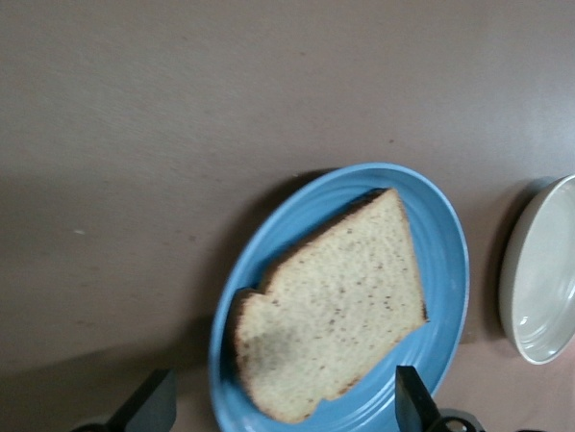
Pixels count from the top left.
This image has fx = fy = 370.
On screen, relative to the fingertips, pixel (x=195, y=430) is lower.
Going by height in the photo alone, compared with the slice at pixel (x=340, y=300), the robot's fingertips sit lower.
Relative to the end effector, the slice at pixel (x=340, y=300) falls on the right.
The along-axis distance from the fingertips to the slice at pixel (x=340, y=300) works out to 0.056 m.
